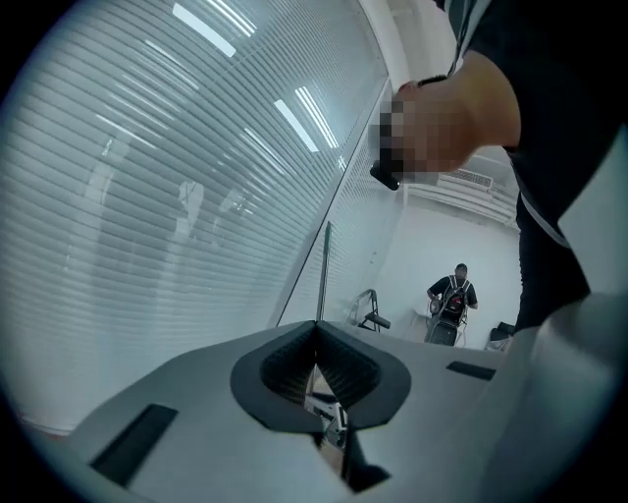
Please identify which of the point at (211, 333) and the point at (367, 141) is nearest the camera.
the point at (211, 333)
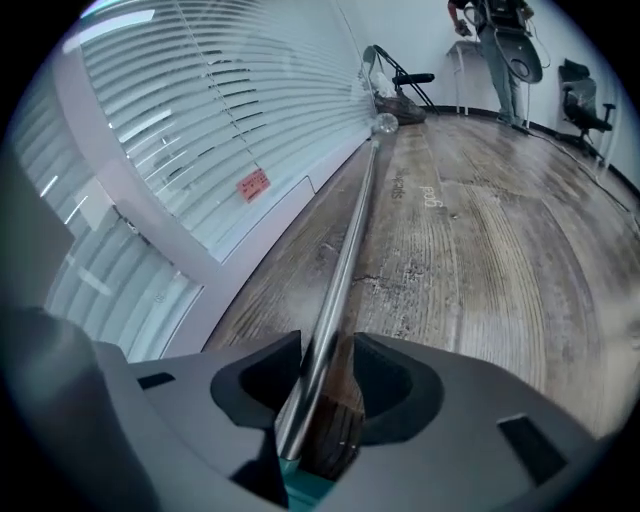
Please identify which of the point at (344, 342) and the point at (239, 239) is nearest the camera.
the point at (344, 342)
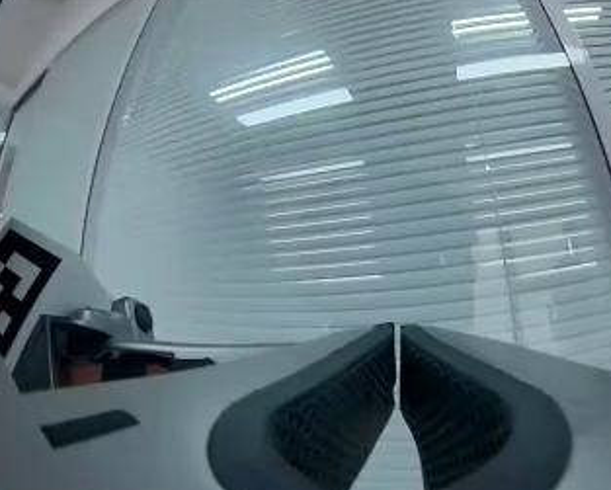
Please identify which of the point at (475, 209) and the point at (202, 264) is nearest the camera.
the point at (475, 209)
